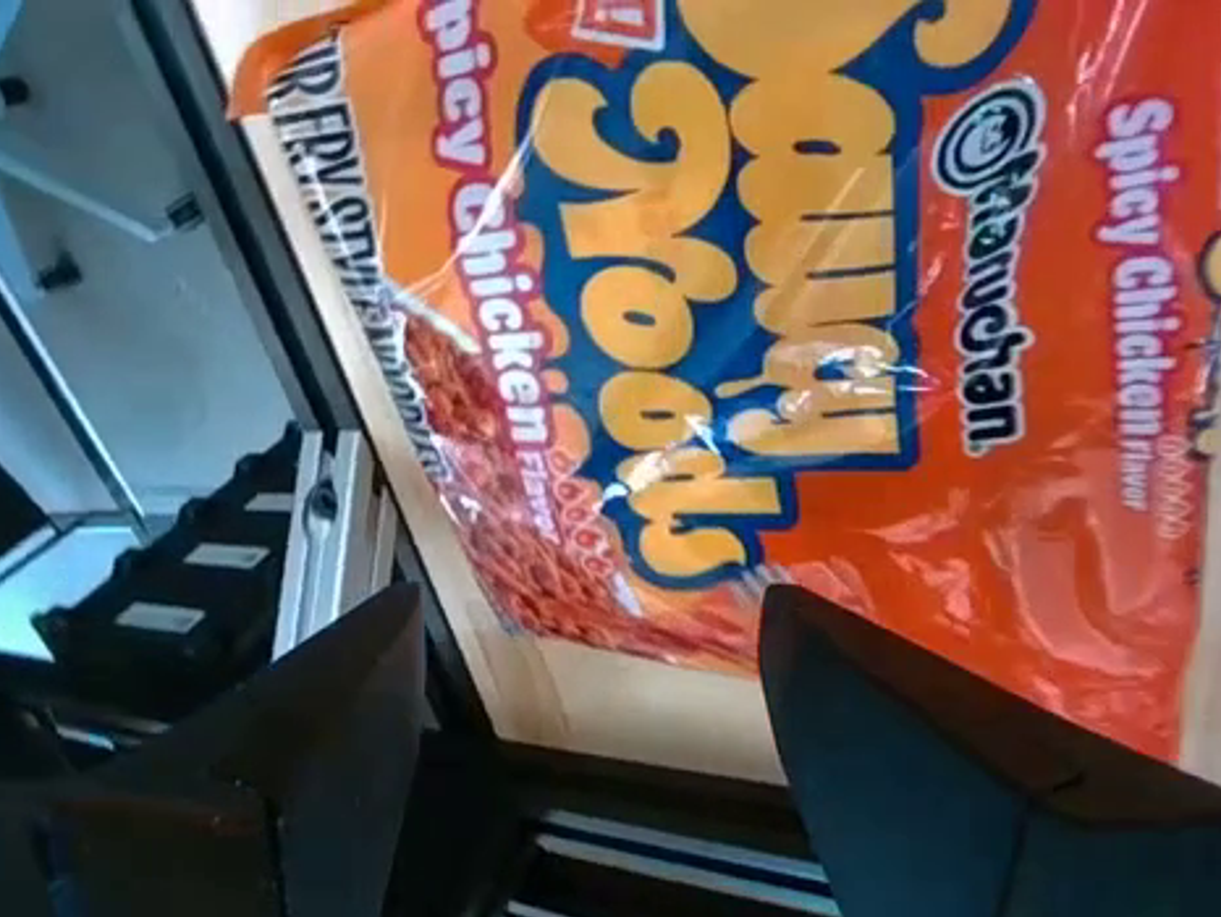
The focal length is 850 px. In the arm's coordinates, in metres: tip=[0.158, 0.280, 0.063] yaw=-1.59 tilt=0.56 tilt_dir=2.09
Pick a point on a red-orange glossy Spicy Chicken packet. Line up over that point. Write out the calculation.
Red-orange glossy Spicy Chicken packet: pixel (824, 341)
Spot straight below the gripper: (662, 534)
Offset right in the image: about 0.015 m
Offset up in the image: about 0.033 m
Image right, in the arm's axes = (cos(yaw), sin(yaw)) = (cos(-1.59), sin(-1.59)) = (-0.019, -1.000)
Image up, in the arm's axes = (-sin(yaw), cos(yaw)) = (1.000, -0.019)
Move = offset right * image right + offset up * image up = 0.015 * (-0.019, -1.000) + 0.033 * (1.000, -0.019) = (0.033, -0.016) m
New position = tip + move = (0.158, 0.280) + (0.033, -0.016) = (0.191, 0.264) m
Distance to move = sqrt(0.033^2 + (-0.016)^2) = 0.037 m
Lined up before the move (within 0.02 m)? 0.037 >= 0.02, so no
